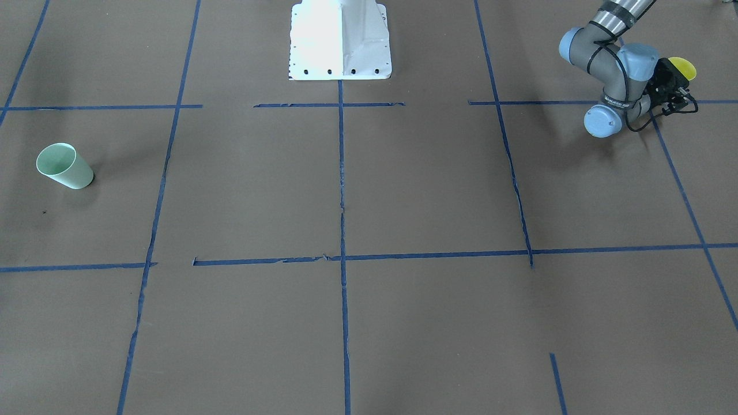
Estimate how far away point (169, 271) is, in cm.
80.8
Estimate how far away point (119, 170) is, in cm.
89.3
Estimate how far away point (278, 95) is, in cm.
100.2
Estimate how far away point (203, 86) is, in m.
1.001
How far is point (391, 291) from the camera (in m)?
0.811
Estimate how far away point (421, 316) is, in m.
0.791
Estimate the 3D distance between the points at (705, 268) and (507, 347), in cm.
48.2
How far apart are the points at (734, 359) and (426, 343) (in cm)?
60.9
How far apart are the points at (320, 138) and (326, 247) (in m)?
0.276
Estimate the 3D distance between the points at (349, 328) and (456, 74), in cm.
70.9
